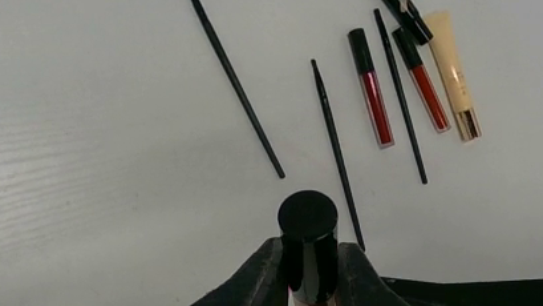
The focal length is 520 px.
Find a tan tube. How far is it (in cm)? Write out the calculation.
Position in the image: (442, 44)
Edge pixels: (435, 12), (469, 139)
Size in the image = sqrt((469 - 435)^2 + (139 - 12)^2) = 131 px
True size: about 12.5 cm
Depth = focal length * true size / size in the image = 520 * 12.5 / 131 = 49.6 cm
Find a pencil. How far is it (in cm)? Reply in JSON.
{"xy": [195, 0], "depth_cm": 36.9}
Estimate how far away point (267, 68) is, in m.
0.398
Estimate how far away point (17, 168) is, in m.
0.302
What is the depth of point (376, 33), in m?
0.460
